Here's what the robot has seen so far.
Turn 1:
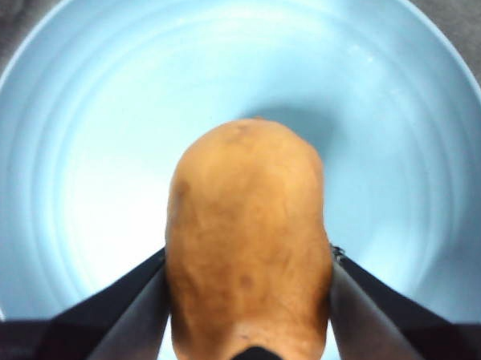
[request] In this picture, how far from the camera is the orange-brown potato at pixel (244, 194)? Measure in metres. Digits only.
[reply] 0.094
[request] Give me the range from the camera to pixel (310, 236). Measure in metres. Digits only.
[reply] 0.099
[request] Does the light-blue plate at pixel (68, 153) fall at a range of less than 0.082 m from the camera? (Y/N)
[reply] N.
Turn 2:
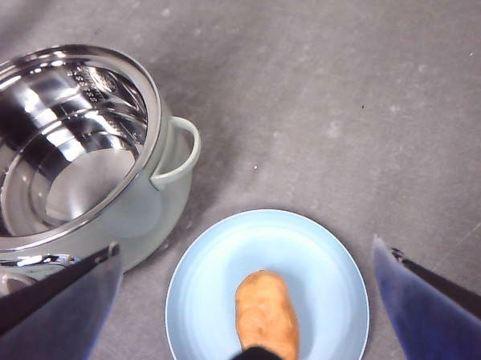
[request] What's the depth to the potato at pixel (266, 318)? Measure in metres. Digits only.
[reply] 0.320
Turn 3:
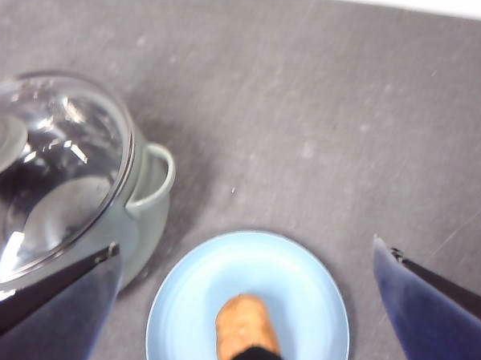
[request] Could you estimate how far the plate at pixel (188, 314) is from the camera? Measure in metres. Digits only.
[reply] 0.387
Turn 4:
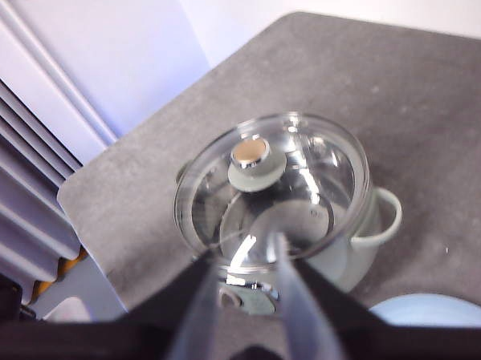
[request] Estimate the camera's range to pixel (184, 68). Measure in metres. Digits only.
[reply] 1.523
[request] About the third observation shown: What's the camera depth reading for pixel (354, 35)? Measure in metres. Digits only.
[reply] 0.594
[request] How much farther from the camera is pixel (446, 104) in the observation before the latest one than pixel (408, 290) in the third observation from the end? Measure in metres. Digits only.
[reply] 0.396
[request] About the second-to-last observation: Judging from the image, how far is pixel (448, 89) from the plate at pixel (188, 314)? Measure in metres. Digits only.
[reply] 0.465
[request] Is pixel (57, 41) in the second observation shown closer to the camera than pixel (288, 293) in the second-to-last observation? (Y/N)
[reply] N.
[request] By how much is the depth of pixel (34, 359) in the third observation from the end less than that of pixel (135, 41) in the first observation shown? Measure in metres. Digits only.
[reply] 0.058
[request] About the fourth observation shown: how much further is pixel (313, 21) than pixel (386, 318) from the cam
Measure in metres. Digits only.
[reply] 0.510
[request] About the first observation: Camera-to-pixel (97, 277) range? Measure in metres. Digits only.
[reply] 0.166
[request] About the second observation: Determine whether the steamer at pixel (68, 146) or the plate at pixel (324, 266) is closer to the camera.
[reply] plate
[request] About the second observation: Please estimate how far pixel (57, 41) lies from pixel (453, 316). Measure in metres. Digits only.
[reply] 0.694
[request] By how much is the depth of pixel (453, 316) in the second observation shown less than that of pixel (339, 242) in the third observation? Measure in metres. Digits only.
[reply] 0.328
